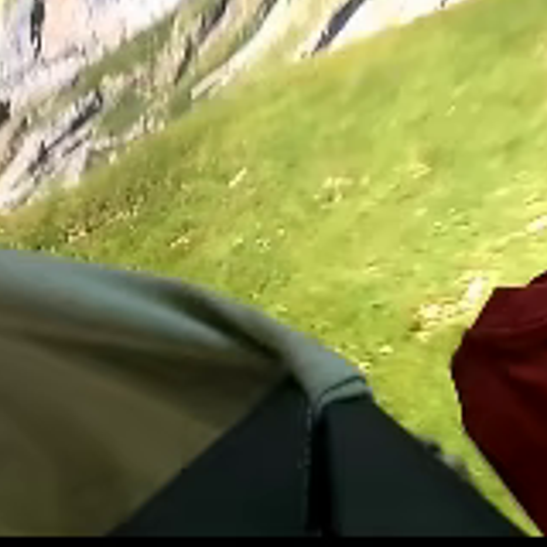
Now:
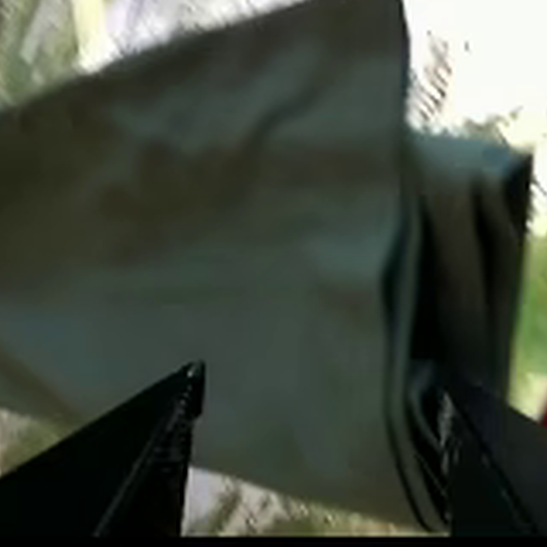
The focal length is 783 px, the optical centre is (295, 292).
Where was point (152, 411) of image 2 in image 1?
on the gripper
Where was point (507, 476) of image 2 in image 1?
on the gripper
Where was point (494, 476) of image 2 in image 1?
on the gripper
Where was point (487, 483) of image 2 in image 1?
on the gripper
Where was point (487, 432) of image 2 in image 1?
on the gripper
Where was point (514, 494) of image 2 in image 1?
on the gripper
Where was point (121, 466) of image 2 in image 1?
on the gripper
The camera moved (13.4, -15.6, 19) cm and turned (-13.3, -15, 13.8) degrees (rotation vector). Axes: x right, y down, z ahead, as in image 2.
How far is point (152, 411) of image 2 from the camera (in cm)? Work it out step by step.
In image 1: it moves with the camera, so can't triangulate
Estimated depth ≈ 13.8 cm
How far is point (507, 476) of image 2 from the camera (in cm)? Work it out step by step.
In image 1: it moves with the camera, so can't triangulate
Estimated depth ≈ 12.0 cm
